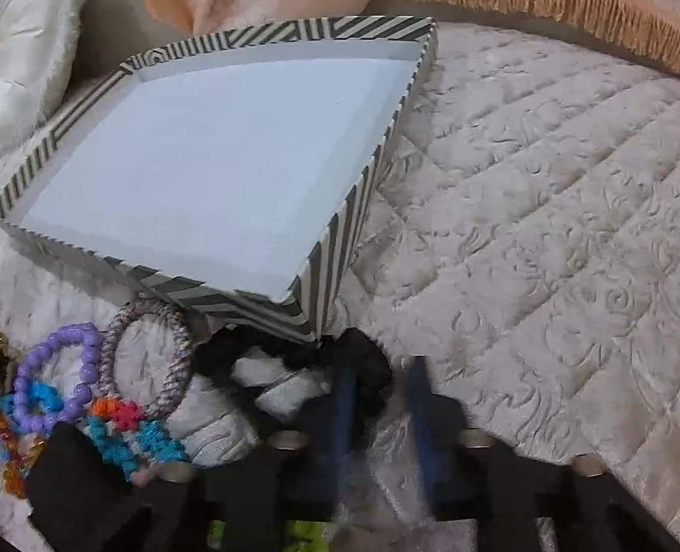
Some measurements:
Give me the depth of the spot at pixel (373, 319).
13.8 centimetres

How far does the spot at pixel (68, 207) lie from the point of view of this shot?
22.8 centimetres

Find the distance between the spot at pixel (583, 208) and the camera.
14.5 centimetres

